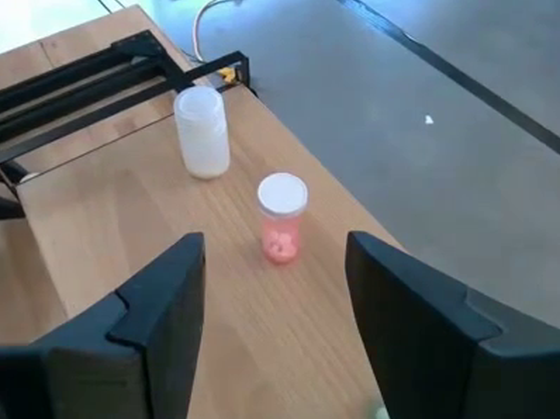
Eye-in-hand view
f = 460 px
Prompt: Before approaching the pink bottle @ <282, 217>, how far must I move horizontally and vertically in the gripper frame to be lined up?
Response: Right: 1 centimeter and down: 5 centimeters.

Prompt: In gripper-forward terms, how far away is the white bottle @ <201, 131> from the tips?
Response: 19 centimeters.

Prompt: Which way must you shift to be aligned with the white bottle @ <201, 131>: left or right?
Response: Left.

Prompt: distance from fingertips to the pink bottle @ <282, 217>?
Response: 13 centimeters.

